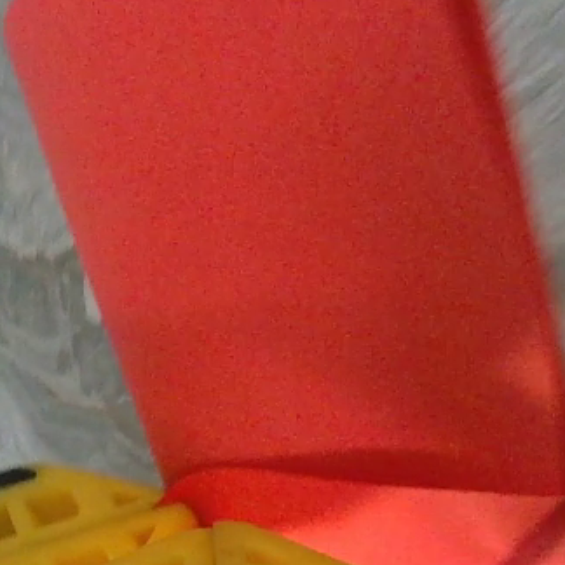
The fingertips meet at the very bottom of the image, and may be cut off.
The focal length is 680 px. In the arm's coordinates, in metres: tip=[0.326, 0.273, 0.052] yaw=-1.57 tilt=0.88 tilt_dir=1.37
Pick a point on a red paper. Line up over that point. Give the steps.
Red paper: pixel (253, 65)
Spot straight below the gripper: (367, 473)
Error right in the picture ≈ -0.023 m
Error up in the picture ≈ 0.066 m
Picture right, in the arm's axes = (cos(yaw), sin(yaw)) = (cos(-1.57), sin(-1.57)) = (0.001, -1.000)
Picture up, in the arm's axes = (-sin(yaw), cos(yaw)) = (1.000, 0.001)
Move = error right · picture right + error up · picture up = -0.023 · (0.001, -1.000) + 0.066 · (1.000, 0.001) = (0.066, 0.023) m
Goal = tip + move = (0.326, 0.273) + (0.066, 0.023) = (0.392, 0.296) m
Length of the move = √(0.066² + 0.023²) = 0.070 m
Lined up before moving (within 0.02 m)? 0.070 ≥ 0.02, so no
